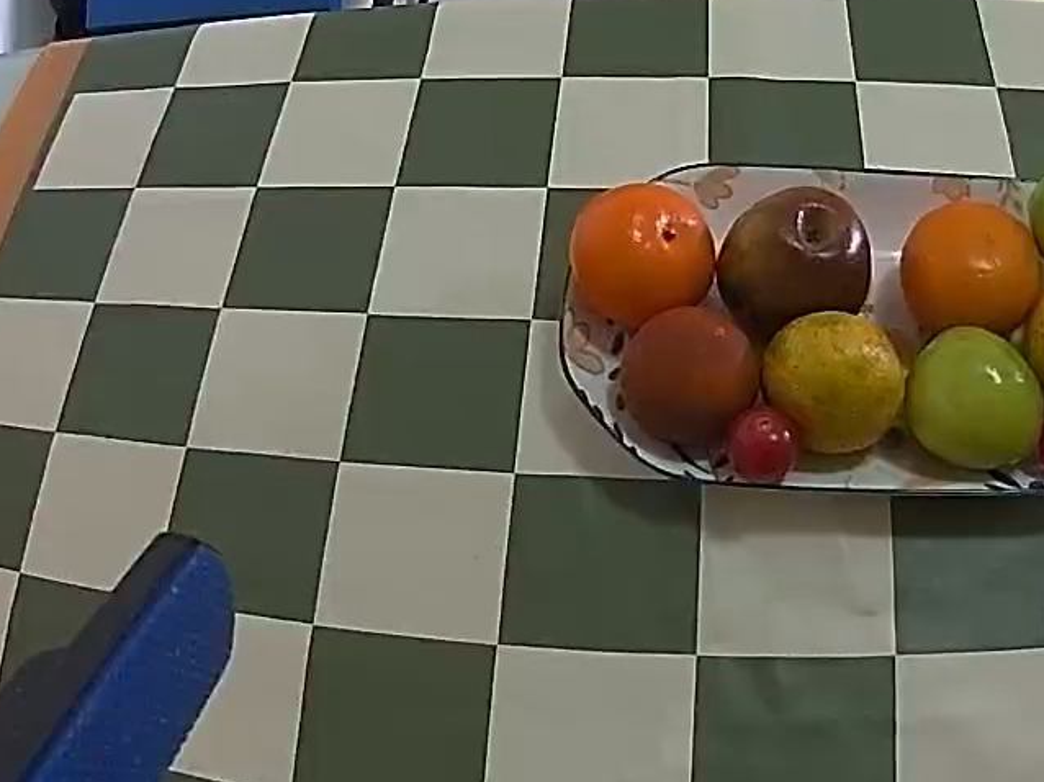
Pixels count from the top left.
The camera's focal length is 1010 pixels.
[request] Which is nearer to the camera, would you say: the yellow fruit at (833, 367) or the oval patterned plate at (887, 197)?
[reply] The yellow fruit is the nearer one.
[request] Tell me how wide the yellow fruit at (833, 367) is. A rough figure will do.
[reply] Looks like 5 cm.
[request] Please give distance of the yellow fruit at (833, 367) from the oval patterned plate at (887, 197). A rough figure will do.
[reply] I get 12 cm.
